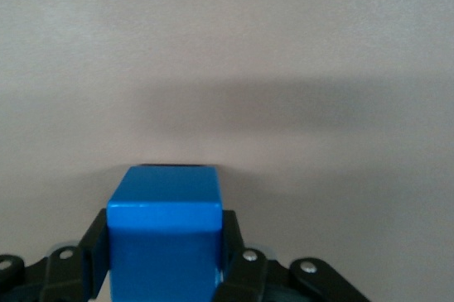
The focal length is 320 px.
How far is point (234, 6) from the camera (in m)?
0.169
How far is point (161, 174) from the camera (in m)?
0.168
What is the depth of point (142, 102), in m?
0.179
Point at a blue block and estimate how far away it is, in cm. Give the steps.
Pixel: (164, 231)
Opposite edges: (108, 236), (221, 236)
Size in pixels = 221 - 108 = 113 px
Physical size ≈ 4.8 cm
Distance from the camera = focal length · physical size / size in pixels = 320 · 4.8 / 113 = 13.6 cm
